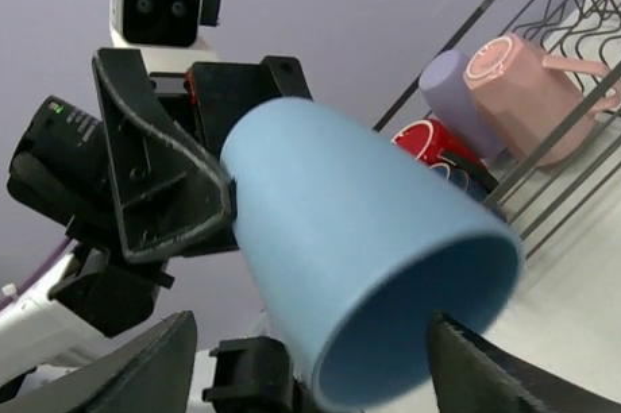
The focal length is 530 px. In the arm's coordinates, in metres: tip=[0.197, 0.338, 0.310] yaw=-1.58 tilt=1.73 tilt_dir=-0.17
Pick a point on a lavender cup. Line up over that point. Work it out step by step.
Lavender cup: pixel (454, 89)
Spot straight below the gripper: (308, 316)
Offset right in the picture ≈ 0.037 m
Offset up in the picture ≈ 0.413 m
Picture right, in the arm's axes = (cos(yaw), sin(yaw)) = (cos(-1.58), sin(-1.58)) = (-0.009, -1.000)
Picture up, in the arm's axes = (-sin(yaw), cos(yaw)) = (1.000, -0.009)
Move = offset right · picture right + offset up · picture up = 0.037 · (-0.009, -1.000) + 0.413 · (1.000, -0.009) = (0.413, -0.041) m
Target = tip + move = (0.197, 0.338) + (0.413, -0.041) = (0.610, 0.297) m
Length of the move = √(0.413² + (-0.041)²) = 0.415 m
Lined up before the move (within 0.02 m)? 0.415 ≥ 0.02, so no
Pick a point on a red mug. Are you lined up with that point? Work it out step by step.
Red mug: pixel (431, 145)
Spot straight below the gripper: (308, 316)
Offset right in the picture ≈ -0.008 m (measured parallel to the ground, though from here the point appears right of the landing spot)
Offset up in the picture ≈ 0.371 m
Picture right, in the arm's axes = (cos(yaw), sin(yaw)) = (cos(-1.58), sin(-1.58)) = (-0.009, -1.000)
Picture up, in the arm's axes = (-sin(yaw), cos(yaw)) = (1.000, -0.009)
Move = offset right · picture right + offset up · picture up = -0.008 · (-0.009, -1.000) + 0.371 · (1.000, -0.009) = (0.371, 0.005) m
Target = tip + move = (0.197, 0.338) + (0.371, 0.005) = (0.568, 0.343) m
Length of the move = √(0.371² + 0.005²) = 0.371 m
Lined up (within 0.02 m)? 0.371 ≥ 0.02, so no
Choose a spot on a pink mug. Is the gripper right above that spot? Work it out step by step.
Pink mug: pixel (527, 76)
Spot straight below the gripper: (308, 316)
Offset right in the picture ≈ 0.094 m
Offset up in the picture ≈ 0.344 m
Picture right, in the arm's axes = (cos(yaw), sin(yaw)) = (cos(-1.58), sin(-1.58)) = (-0.009, -1.000)
Picture up, in the arm's axes = (-sin(yaw), cos(yaw)) = (1.000, -0.009)
Move = offset right · picture right + offset up · picture up = 0.094 · (-0.009, -1.000) + 0.344 · (1.000, -0.009) = (0.343, -0.097) m
Target = tip + move = (0.197, 0.338) + (0.343, -0.097) = (0.540, 0.241) m
Length of the move = √(0.343² + (-0.097)²) = 0.356 m
Lined up (within 0.02 m)? 0.356 ≥ 0.02, so no
